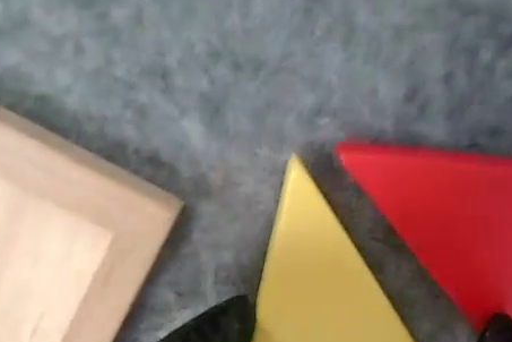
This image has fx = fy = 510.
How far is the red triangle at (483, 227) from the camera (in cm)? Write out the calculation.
Actual span ≈ 3.9 cm
Opposite edges: (474, 327), (491, 156)
Apparent span = √((491 - 474)² + (327 - 156)²) = 172 px
Depth = focal length · actual span / apparent span = 510 · 3.9 / 172 = 11.6 cm
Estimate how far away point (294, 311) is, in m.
0.112
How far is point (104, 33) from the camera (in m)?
0.102
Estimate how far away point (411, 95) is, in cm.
10.7
